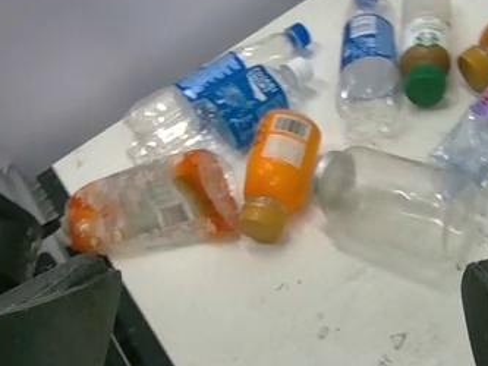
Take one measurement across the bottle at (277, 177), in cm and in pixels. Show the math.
True span ~ 12.3 cm
Edges: (264, 242), (292, 112)
Span in pixels = sqrt((292 - 264)**2 + (242 - 112)**2) = 133 px
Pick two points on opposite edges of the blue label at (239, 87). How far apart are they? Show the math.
True span ~ 7.7 cm
Edges: (210, 118), (261, 66)
Span in pixels = sqrt((261 - 210)**2 + (118 - 66)**2) = 73 px
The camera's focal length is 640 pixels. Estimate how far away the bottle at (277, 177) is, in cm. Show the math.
Depth = focal length * true span / span in pixels = 640 * 12.3 / 133 = 59.2 cm
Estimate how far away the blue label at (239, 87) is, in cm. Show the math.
Depth = focal length * true span / span in pixels = 640 * 7.7 / 73 = 67.5 cm
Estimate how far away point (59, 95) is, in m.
0.771
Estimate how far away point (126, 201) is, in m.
0.599
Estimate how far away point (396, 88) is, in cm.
62.7
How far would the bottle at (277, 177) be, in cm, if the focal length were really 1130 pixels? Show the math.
Depth = focal length * true span / span in pixels = 1130 * 12.3 / 133 = 104.5 cm
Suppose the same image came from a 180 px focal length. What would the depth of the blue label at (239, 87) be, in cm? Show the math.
Depth = focal length * true span / span in pixels = 180 * 7.7 / 73 = 19.0 cm
